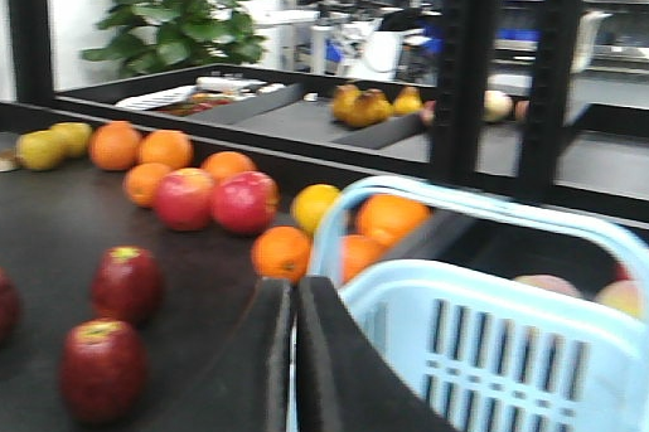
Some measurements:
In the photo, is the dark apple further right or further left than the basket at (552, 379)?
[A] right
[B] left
[B]
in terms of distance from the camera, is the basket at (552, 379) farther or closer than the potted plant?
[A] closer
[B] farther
[A]
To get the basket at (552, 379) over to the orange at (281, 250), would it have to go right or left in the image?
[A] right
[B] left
[B]
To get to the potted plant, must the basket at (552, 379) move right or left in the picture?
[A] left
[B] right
[A]
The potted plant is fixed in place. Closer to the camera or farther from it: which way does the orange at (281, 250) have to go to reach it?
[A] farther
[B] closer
[A]
